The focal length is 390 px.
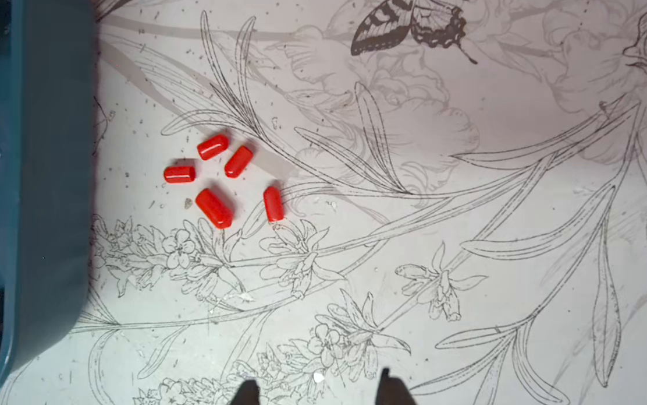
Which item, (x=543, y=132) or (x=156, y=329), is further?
(x=156, y=329)

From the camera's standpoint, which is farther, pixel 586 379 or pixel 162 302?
pixel 162 302

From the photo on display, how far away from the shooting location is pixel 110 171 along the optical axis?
0.791 feet

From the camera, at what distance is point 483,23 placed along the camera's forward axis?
0.665 feet

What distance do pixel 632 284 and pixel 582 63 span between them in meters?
0.106

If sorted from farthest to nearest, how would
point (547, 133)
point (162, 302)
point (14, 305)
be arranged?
point (162, 302), point (547, 133), point (14, 305)

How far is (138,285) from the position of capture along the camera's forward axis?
0.799 feet

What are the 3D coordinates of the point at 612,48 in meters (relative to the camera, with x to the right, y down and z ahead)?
(0.145, -0.072, 0.195)

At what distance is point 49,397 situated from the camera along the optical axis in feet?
0.848

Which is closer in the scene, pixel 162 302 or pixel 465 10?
pixel 465 10

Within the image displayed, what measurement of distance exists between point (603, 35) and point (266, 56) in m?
0.176

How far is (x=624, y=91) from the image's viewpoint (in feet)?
0.641

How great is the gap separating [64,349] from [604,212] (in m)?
0.323

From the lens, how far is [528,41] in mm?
200

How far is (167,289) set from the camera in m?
0.241

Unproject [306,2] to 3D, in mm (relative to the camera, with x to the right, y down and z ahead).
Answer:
(-10, -106, 216)

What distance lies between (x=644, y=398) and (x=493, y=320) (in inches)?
3.11

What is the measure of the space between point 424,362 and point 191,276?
141 millimetres

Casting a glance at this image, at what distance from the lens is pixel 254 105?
224 mm

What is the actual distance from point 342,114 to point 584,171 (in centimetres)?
12.7

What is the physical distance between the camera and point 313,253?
225 millimetres

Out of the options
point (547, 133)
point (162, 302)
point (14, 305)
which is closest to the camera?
point (14, 305)

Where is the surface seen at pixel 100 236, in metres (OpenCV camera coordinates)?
(-0.140, 0.019, 0.245)
